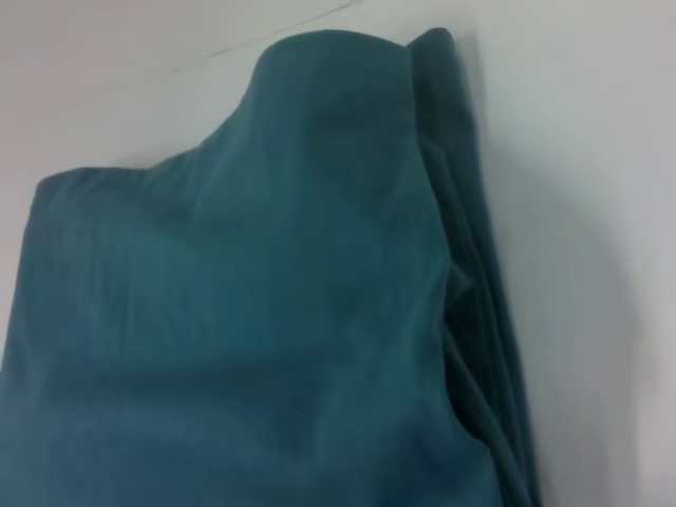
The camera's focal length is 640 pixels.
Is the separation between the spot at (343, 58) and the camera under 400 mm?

Yes.

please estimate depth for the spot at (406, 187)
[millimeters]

I'd estimate 238 mm.

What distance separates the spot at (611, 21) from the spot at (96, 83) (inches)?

I'd say 13.5 in.

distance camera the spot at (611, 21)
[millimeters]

Approximately 262 mm.

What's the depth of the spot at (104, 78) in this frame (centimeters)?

The camera is 45.2 cm from the spot at (104, 78).

